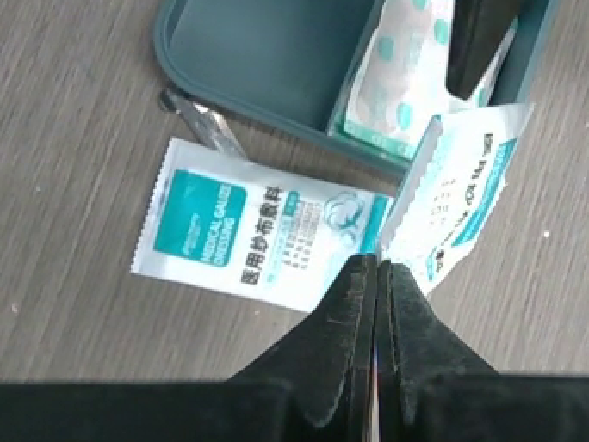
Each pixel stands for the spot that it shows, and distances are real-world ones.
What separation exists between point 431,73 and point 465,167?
0.16 metres

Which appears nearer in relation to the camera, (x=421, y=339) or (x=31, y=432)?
(x=31, y=432)

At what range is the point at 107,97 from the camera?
0.951 feet

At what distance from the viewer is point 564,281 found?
1.071 ft

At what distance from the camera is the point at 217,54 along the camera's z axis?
0.29 metres

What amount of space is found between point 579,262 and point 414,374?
0.909ft

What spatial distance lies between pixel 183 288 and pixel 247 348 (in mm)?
38

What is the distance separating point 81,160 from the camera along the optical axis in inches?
11.36

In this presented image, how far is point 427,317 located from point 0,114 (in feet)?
0.76

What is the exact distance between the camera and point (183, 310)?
11.66 inches

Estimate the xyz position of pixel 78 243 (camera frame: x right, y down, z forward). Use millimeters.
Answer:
(-87, 9, 289)

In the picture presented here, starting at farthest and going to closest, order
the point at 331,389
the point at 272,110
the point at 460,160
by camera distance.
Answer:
1. the point at 272,110
2. the point at 460,160
3. the point at 331,389

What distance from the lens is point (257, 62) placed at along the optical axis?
0.977 ft

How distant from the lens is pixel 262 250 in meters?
0.29

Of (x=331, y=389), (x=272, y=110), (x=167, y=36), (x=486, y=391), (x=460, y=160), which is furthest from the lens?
(x=272, y=110)

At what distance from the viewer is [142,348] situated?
0.963ft

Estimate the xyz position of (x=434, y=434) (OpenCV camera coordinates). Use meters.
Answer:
(0.007, 0.011, 0.035)

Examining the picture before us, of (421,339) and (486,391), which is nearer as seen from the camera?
(486,391)

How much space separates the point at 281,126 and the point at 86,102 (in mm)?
82

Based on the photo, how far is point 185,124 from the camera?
295 millimetres

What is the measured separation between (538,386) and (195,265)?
0.27 m

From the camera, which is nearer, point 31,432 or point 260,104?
point 31,432

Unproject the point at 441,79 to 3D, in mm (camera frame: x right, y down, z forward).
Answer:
(68, -65, 304)
